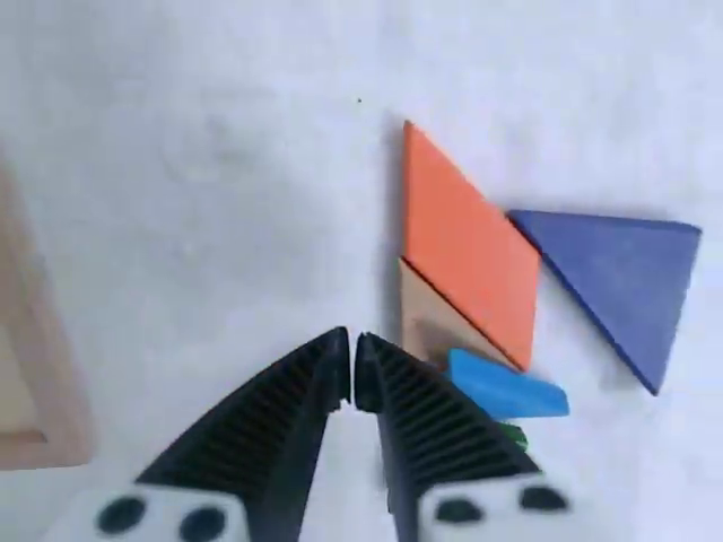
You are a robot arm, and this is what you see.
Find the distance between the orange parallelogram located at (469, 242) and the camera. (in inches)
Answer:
Depth: 5.1 in.
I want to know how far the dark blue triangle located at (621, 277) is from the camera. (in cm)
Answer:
Looks like 13.1 cm.
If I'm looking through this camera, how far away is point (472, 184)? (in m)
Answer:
Estimated at 0.132 m.
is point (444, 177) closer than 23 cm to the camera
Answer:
Yes
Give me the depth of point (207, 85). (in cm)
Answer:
The camera is 12.6 cm from point (207, 85).
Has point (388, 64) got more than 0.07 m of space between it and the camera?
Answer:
Yes
